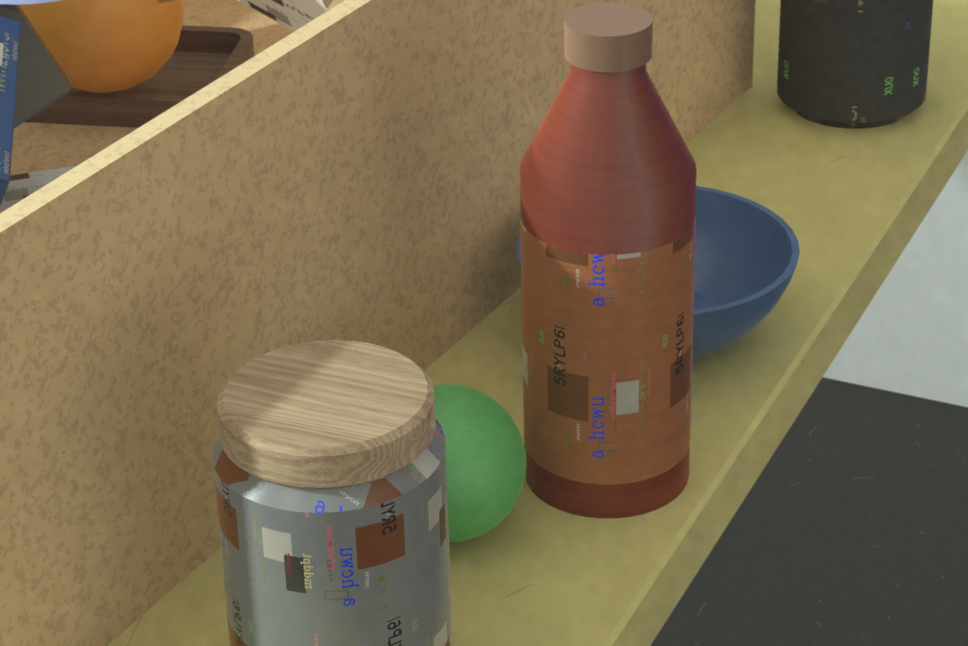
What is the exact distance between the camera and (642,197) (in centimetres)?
80.9

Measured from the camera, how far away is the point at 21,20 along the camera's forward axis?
102.6 centimetres

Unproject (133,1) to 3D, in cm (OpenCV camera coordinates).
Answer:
(-16.7, -15.3, 113.1)

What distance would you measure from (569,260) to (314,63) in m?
0.12

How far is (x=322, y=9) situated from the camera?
1062 mm

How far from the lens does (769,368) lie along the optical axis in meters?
0.96

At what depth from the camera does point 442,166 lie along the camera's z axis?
938 millimetres

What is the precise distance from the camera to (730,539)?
93.01 inches

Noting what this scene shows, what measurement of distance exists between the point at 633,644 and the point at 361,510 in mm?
162

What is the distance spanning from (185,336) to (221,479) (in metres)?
0.10

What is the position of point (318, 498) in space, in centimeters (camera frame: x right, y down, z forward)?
(-4.9, 5.2, 70.7)

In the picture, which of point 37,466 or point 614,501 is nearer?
point 37,466

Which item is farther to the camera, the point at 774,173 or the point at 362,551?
the point at 774,173

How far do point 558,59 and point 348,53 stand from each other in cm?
16.8

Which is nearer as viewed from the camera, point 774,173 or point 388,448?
point 388,448

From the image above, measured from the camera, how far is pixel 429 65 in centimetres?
91.1

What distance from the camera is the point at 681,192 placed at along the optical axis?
0.82m
